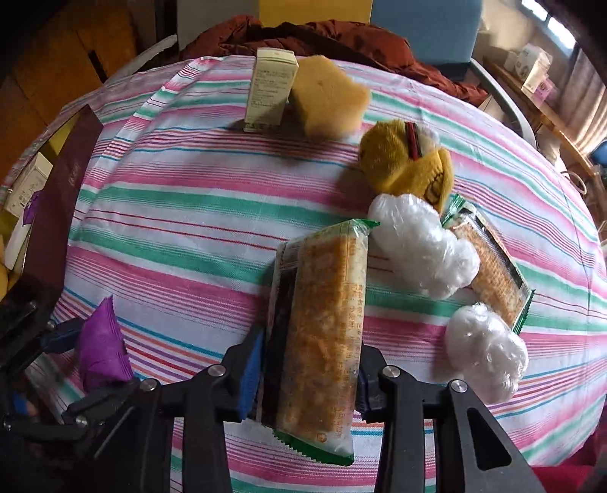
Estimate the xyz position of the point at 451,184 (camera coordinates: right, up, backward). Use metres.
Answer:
(0.104, 0.057, -0.132)

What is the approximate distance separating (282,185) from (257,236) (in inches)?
1.76

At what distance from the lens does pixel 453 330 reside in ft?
0.371

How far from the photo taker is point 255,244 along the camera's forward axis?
146mm

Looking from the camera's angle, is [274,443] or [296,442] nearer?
[296,442]

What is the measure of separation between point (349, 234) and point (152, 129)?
0.247 metres

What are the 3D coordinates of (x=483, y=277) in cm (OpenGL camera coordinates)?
(12.2, -0.8, -12.2)

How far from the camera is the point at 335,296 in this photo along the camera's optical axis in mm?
93

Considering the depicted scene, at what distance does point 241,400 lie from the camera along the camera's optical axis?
69 mm

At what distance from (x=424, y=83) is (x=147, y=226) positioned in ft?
1.481

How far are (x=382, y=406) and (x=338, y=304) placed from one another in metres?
0.044

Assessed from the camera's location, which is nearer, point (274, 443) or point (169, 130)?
point (274, 443)

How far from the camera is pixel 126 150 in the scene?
188mm

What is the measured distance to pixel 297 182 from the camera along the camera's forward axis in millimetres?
164

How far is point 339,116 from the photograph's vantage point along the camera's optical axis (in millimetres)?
155

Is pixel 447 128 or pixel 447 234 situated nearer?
pixel 447 234

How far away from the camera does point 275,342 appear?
4.28 inches

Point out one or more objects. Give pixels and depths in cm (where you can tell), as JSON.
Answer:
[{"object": "small carton", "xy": [271, 91], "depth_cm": 14.1}, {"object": "yellow sponge", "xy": [328, 98], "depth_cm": 14.2}, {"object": "yellow plush toy", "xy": [406, 163], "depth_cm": 12.7}, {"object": "dark maroon box", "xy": [61, 201]}, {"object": "green-edged cracker packet", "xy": [326, 295], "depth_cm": 9.6}]
